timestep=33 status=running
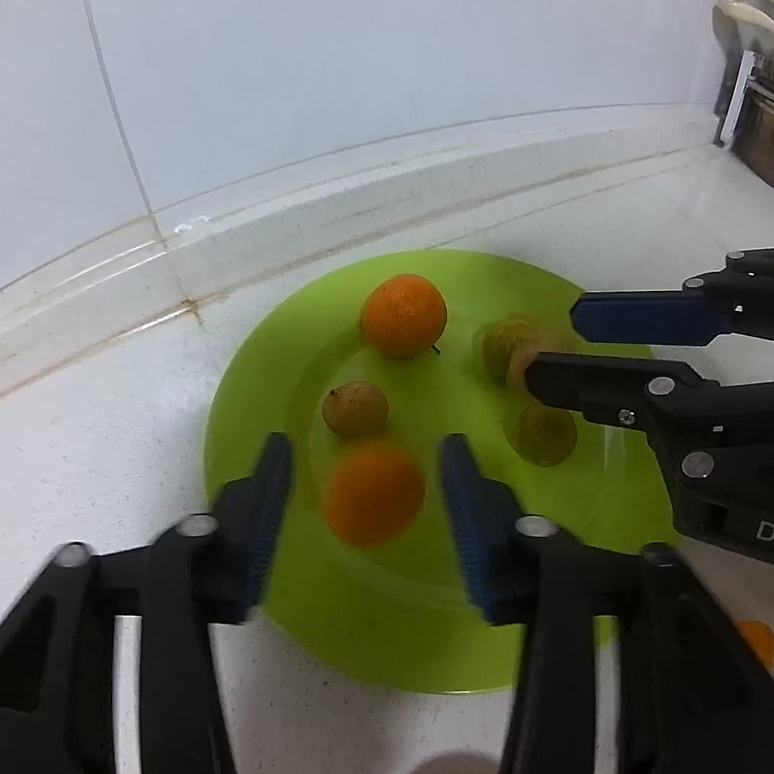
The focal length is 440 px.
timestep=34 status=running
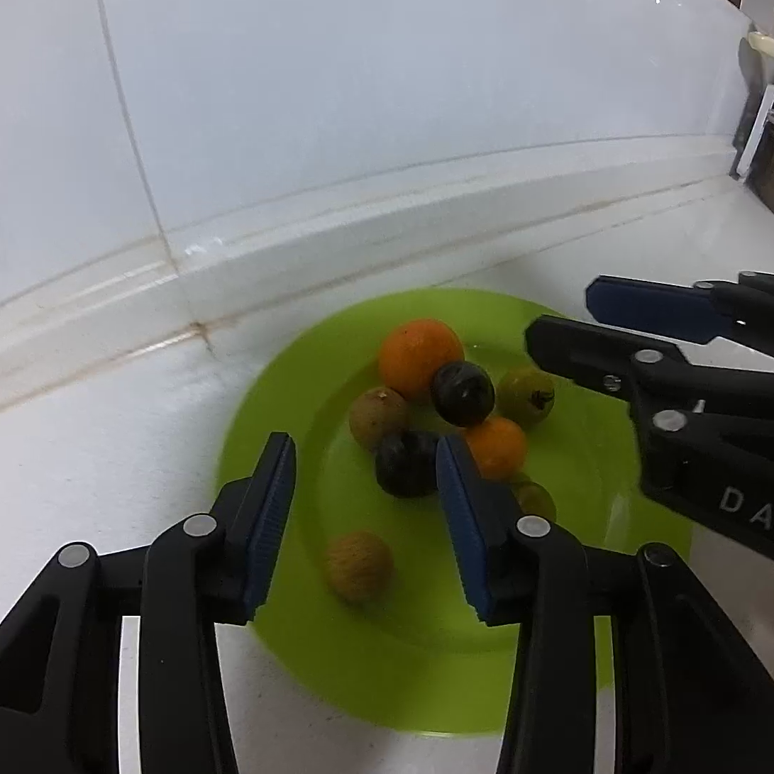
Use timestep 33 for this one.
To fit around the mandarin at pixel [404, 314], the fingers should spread 41 mm.
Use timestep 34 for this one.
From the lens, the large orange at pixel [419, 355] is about 191 mm away.
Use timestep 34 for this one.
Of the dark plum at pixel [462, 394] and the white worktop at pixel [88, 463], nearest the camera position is the dark plum.
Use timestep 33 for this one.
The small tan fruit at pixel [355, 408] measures 28 mm across.
